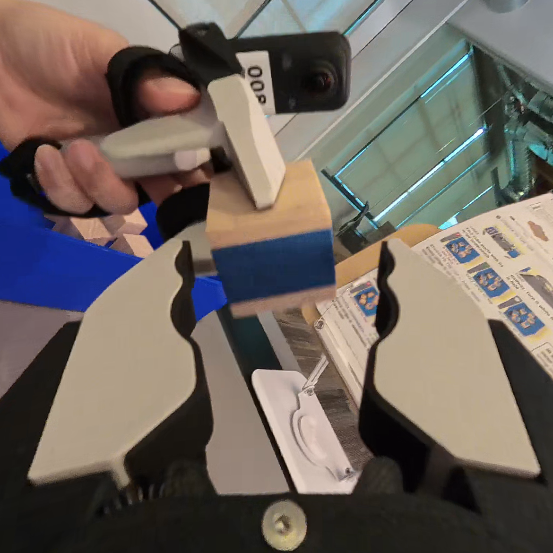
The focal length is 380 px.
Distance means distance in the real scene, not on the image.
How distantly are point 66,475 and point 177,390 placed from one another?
2.1 centimetres

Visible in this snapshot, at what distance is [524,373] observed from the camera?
0.076 metres

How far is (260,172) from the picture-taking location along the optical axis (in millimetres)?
120

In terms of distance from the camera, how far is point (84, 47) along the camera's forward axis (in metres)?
0.169

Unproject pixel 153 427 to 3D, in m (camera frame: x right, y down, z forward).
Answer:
(-0.021, 0.026, 0.069)

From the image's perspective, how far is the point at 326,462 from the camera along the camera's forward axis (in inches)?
22.19

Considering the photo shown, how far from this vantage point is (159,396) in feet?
0.243

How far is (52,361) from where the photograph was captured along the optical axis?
0.270ft

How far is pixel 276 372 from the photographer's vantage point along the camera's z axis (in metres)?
0.625

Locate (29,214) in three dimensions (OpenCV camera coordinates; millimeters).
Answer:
(-277, -71, 434)

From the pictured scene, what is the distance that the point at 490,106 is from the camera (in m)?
4.531

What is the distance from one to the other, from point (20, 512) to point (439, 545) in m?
0.058

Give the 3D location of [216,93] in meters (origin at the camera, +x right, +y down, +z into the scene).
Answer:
(-0.021, -0.066, 0.135)

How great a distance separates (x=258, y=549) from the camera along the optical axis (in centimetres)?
5.0
